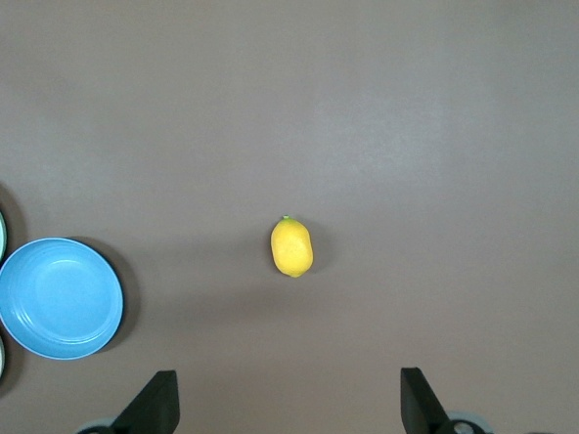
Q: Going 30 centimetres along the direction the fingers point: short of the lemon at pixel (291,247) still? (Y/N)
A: Y
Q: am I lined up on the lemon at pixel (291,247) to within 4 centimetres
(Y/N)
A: Y
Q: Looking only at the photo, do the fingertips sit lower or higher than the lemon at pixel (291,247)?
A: lower
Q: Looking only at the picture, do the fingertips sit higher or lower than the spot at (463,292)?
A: lower
